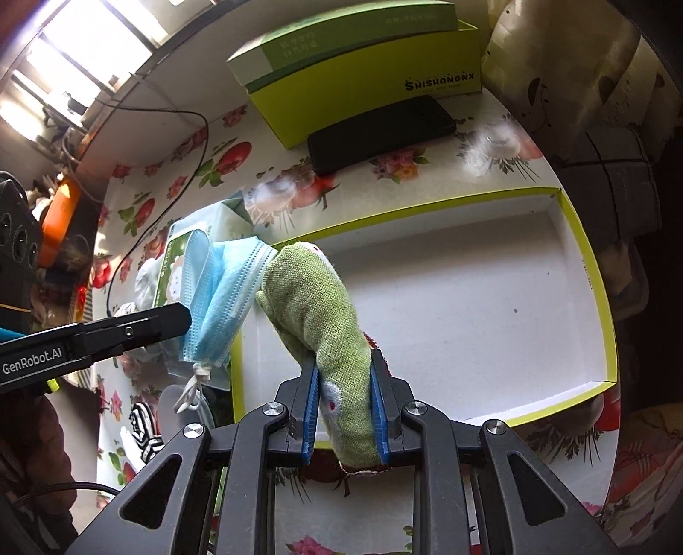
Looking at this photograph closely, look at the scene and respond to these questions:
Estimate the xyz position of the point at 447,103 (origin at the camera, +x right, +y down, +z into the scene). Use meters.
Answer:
(0.129, -0.228, 0.240)

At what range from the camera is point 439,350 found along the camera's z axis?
171mm

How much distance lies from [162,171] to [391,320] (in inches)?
22.43

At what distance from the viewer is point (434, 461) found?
55mm

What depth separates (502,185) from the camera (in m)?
0.191

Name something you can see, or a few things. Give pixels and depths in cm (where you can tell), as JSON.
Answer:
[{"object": "shallow yellow-rimmed box", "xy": [593, 273]}, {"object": "soft green sock", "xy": [316, 308], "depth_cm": 10.7}]

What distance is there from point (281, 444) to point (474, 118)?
0.331m

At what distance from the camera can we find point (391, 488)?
0.154m

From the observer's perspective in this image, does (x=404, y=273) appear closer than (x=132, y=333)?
No

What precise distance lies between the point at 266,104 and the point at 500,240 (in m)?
0.270

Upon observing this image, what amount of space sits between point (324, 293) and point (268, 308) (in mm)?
34

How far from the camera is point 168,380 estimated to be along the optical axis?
0.842 feet

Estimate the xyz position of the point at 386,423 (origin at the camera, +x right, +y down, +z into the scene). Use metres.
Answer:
(0.014, 0.042, 0.073)

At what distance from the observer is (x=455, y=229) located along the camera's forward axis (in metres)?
0.190

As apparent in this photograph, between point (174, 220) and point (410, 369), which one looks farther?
point (174, 220)

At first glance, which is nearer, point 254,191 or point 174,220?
point 254,191

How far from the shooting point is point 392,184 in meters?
0.229

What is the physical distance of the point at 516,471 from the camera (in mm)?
48
